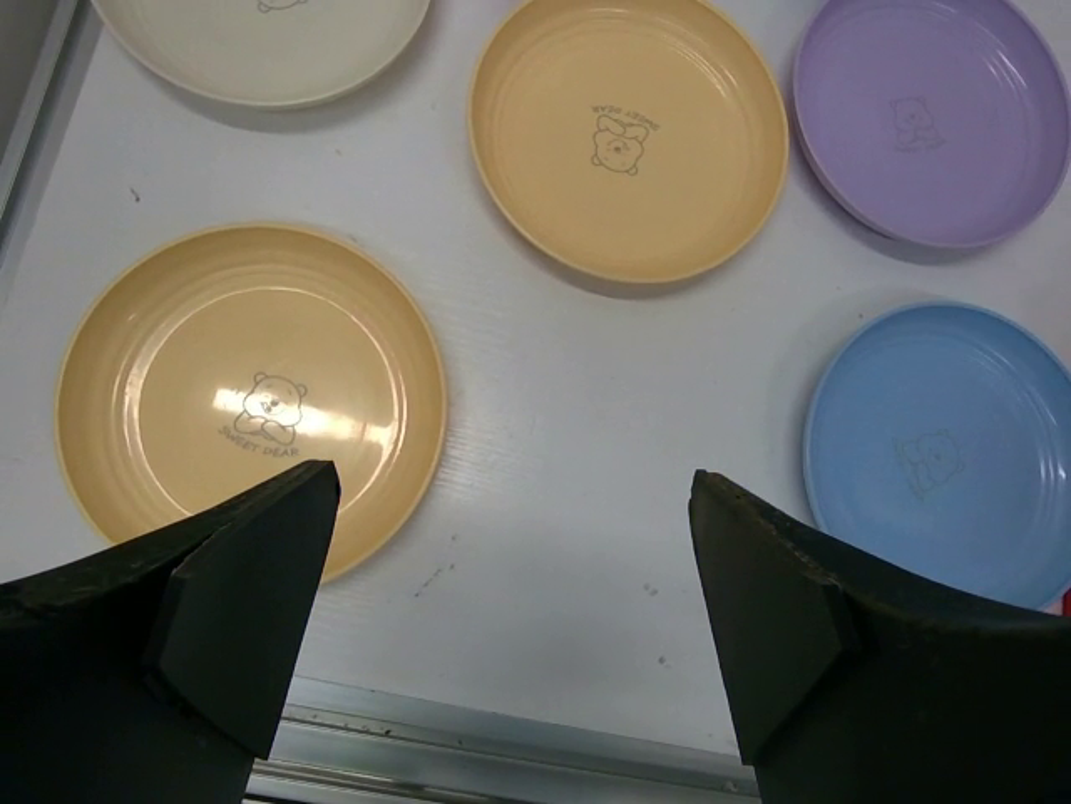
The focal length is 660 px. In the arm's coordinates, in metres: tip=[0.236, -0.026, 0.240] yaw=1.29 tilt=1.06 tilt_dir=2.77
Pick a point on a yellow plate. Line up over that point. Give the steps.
Yellow plate: at (255, 350)
Going straight down, the gripper lands at: (464, 505)
Error right in the picture ≈ -0.119 m
Error up in the picture ≈ 0.084 m
Picture right, in the arm's axes = (cos(yaw), sin(yaw)) = (cos(1.29), sin(1.29)) = (0.277, 0.961)
Picture up, in the arm's axes = (-sin(yaw), cos(yaw)) = (-0.961, 0.277)
Move = error right × picture right + error up × picture up = -0.119 × (0.277, 0.961) + 0.084 × (-0.961, 0.277) = (-0.114, -0.091) m
Target = tip + move = (0.236, -0.026) + (-0.114, -0.091) = (0.122, -0.117) m
Length of the move = √((-0.114)² + (-0.091)²) = 0.146 m
Lined up already (within 0.02 m)? 0.146 ≥ 0.02, so no
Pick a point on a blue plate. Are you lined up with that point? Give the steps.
Blue plate: at (939, 434)
Going straight down, the gripper lands at: (464, 505)
Error right in the picture ≈ 0.302 m
Error up in the picture ≈ 0.046 m
Picture right, in the arm's axes = (cos(yaw), sin(yaw)) = (cos(1.29), sin(1.29)) = (0.277, 0.961)
Picture up, in the arm's axes = (-sin(yaw), cos(yaw)) = (-0.961, 0.277)
Move = error right × picture right + error up × picture up = 0.302 × (0.277, 0.961) + 0.046 × (-0.961, 0.277) = (0.039, 0.303) m
Target = tip + move = (0.236, -0.026) + (0.039, 0.303) = (0.275, 0.277) m
Length of the move = √(0.039² + 0.303²) = 0.305 m
Lined up (within 0.02 m)? 0.305 ≥ 0.02, so no
